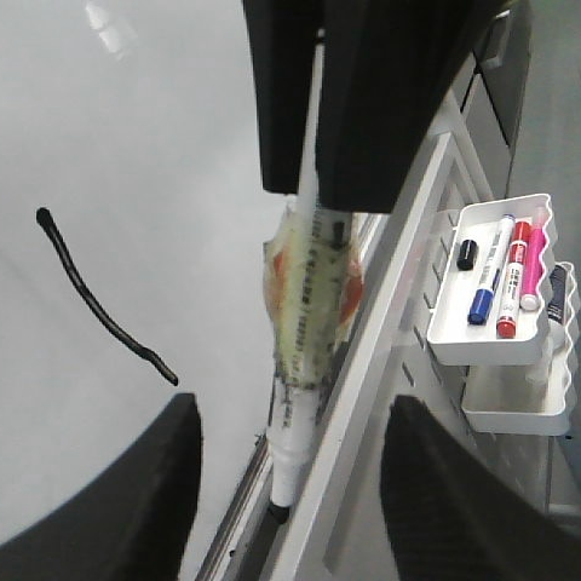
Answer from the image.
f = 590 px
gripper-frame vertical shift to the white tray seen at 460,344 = Down by 15 centimetres.
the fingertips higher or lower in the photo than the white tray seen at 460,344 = Lower.
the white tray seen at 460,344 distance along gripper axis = 32 centimetres.
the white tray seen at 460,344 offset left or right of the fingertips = Right by 14 centimetres.
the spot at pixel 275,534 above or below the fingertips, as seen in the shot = Below.
